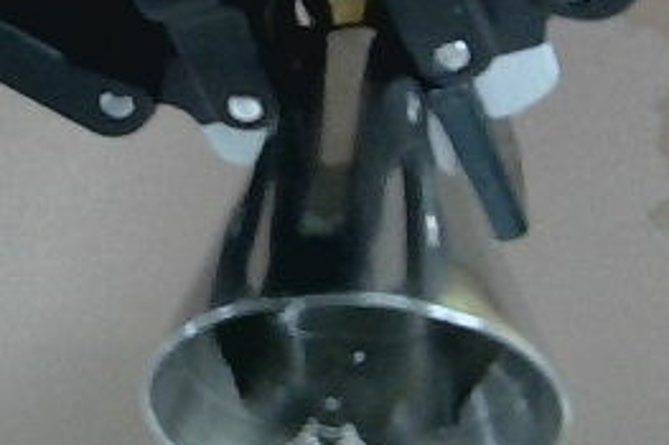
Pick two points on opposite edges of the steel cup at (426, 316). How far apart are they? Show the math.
Real span ≈ 4.0 cm
Edges: (230, 224), (556, 378)
Apparent span = √((556 - 230)² + (378 - 224)²) = 361 px
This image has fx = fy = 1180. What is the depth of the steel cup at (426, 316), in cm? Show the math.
Depth = focal length · real span / apparent span = 1180 · 4.0 / 361 = 13.1 cm
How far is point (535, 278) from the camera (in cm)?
35.8
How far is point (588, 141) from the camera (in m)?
0.34
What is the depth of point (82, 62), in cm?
16.8
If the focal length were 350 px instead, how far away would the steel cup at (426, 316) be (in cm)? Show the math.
Depth = focal length · real span / apparent span = 350 · 4.0 / 361 = 3.9 cm
